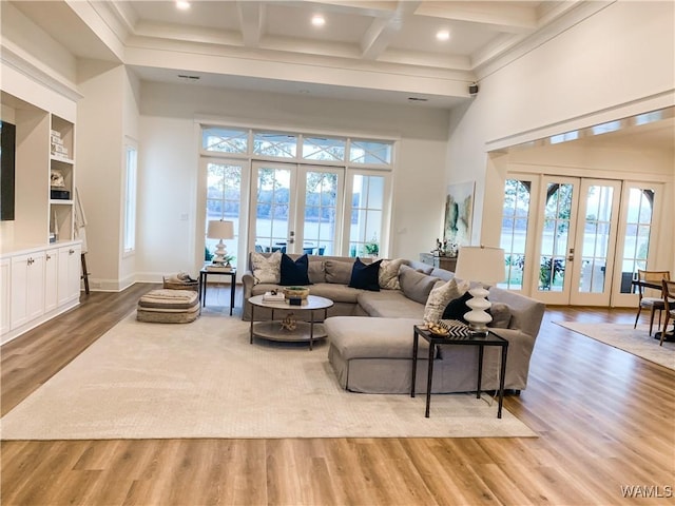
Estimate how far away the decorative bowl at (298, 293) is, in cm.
477.3
